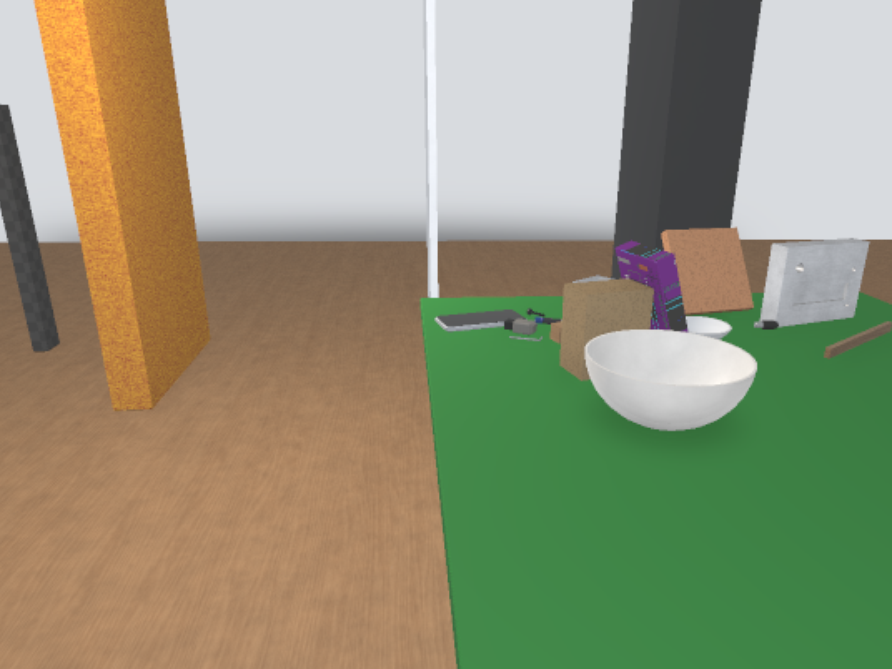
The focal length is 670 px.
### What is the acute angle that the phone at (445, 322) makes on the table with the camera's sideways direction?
~18°

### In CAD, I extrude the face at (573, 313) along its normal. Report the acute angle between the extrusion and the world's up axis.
~90°

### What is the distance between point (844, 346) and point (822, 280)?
~0.174m

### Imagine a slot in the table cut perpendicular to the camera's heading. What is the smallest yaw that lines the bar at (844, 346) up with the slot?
~36°

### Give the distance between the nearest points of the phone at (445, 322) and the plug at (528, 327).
~0.011m

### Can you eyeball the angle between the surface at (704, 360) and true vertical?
~23°

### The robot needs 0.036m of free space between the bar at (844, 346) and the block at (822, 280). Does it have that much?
yes

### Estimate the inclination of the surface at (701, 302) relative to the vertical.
~29°

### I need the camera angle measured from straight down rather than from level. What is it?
~72°

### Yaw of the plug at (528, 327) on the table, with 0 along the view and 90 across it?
~62°

